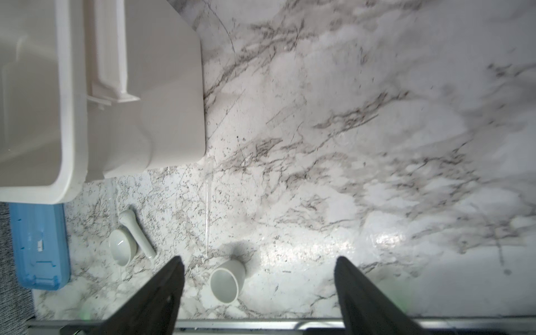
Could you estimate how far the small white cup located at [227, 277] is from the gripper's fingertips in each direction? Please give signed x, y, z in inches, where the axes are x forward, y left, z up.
(6.3, 1.7, -3.8)
